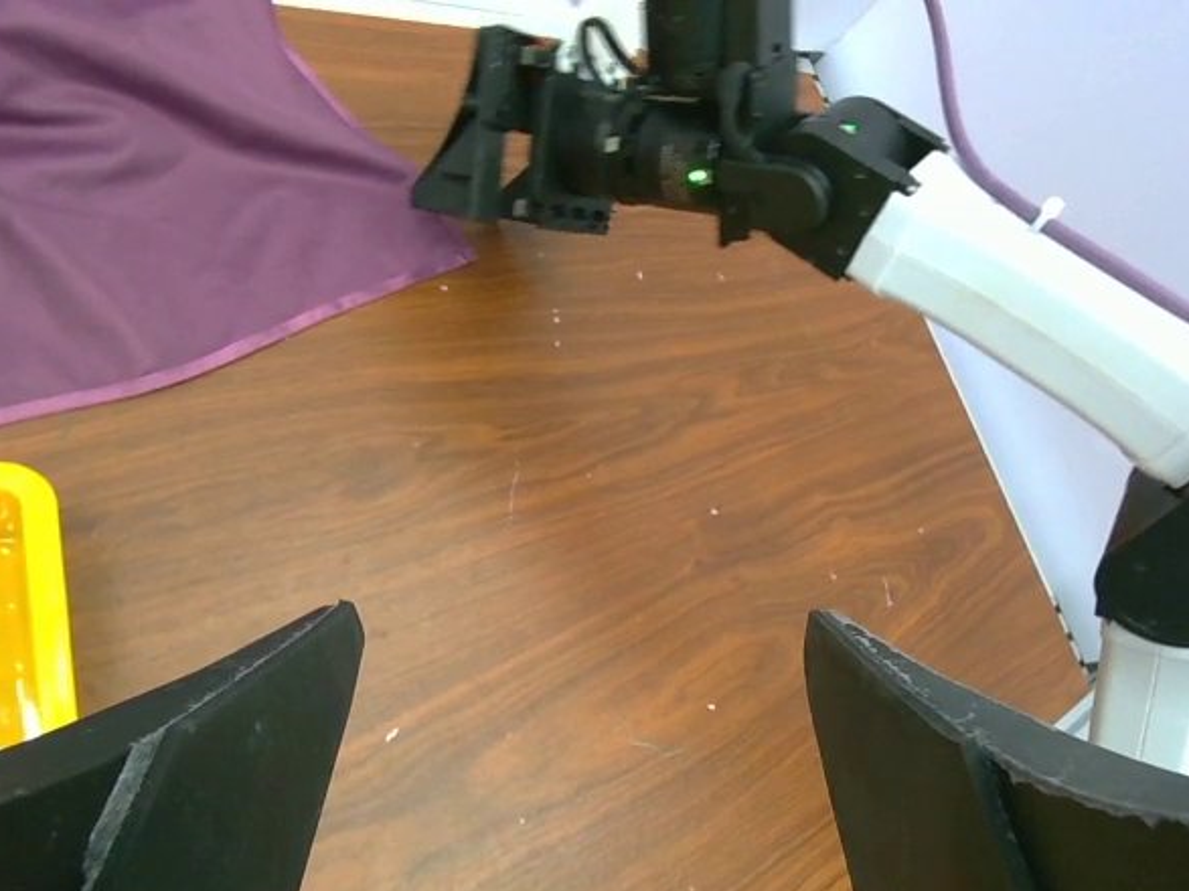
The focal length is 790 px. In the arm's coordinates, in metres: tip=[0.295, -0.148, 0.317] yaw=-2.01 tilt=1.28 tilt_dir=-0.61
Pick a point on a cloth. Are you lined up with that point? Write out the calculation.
Cloth: at (175, 203)
Going straight down, the gripper lands at: (300, 744)
Offset right in the image ≈ -0.112 m
Offset up in the image ≈ 0.288 m
Image right, in the arm's axes = (cos(yaw), sin(yaw)) = (cos(-2.01), sin(-2.01)) = (-0.425, -0.905)
Image up, in the arm's axes = (-sin(yaw), cos(yaw)) = (0.905, -0.425)
Move = offset right × image right + offset up × image up = -0.112 × (-0.425, -0.905) + 0.288 × (0.905, -0.425) = (0.308, -0.021) m
New position = tip + move = (0.295, -0.148) + (0.308, -0.021) = (0.603, -0.169) m
Length of the move = √(0.308² + (-0.021)²) = 0.309 m
Lined up (within 0.02 m)? 0.309 ≥ 0.02, so no
